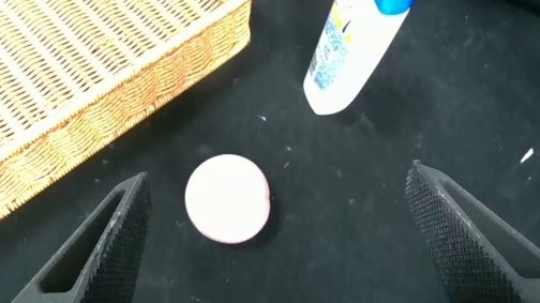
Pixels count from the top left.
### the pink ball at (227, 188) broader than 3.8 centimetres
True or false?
true

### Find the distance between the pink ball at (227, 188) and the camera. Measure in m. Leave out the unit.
0.26

